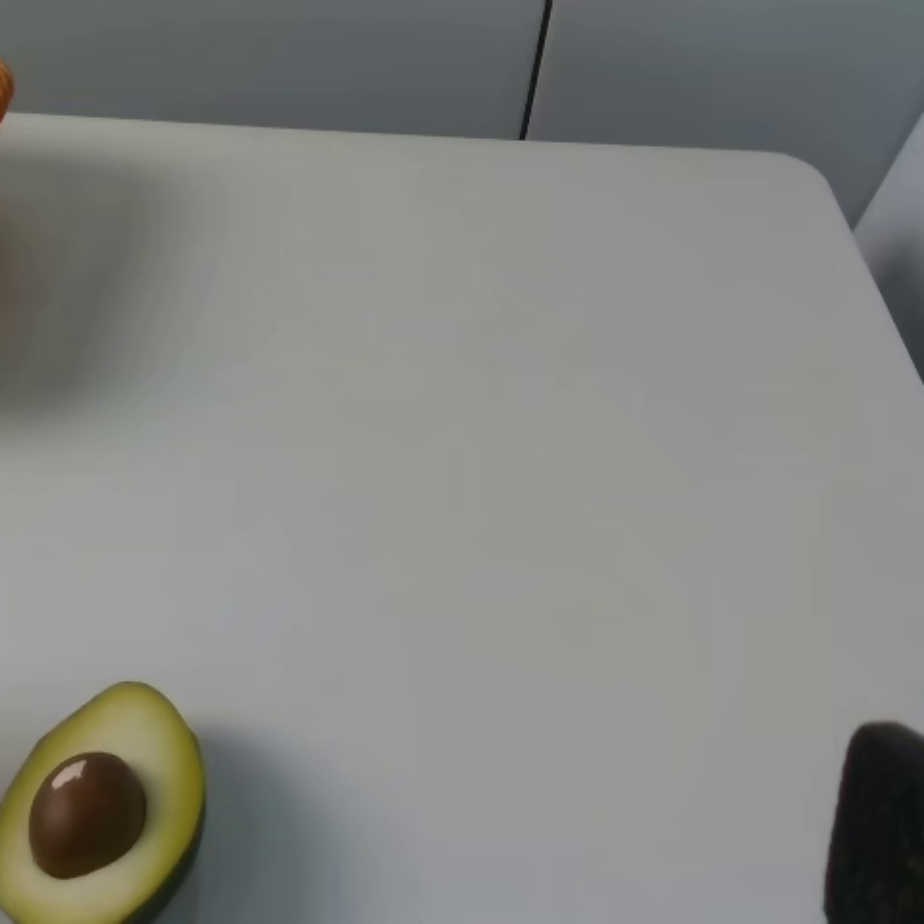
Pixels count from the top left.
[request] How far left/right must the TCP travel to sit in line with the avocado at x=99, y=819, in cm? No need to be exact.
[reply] From here, 7 centimeters to the left.
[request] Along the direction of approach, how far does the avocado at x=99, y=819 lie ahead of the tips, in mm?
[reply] 174 millimeters along the approach axis.
